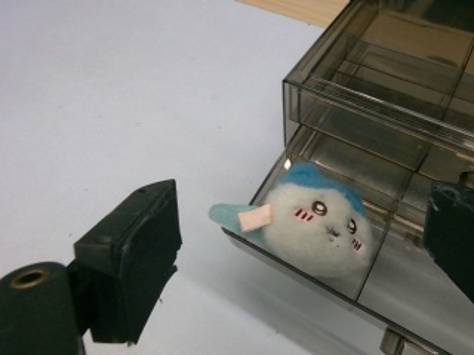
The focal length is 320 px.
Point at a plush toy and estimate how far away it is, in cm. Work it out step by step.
Location: (310, 222)
Edge pixels: (279, 256), (323, 177)
Apparent size = sqrt((323 - 279)**2 + (256 - 177)**2) = 90 px
True size ~ 4.7 cm
Distance = focal length * true size / apparent size = 320 * 4.7 / 90 = 16.7 cm
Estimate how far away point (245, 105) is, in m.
0.300
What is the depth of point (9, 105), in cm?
31.7
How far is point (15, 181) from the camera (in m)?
0.270
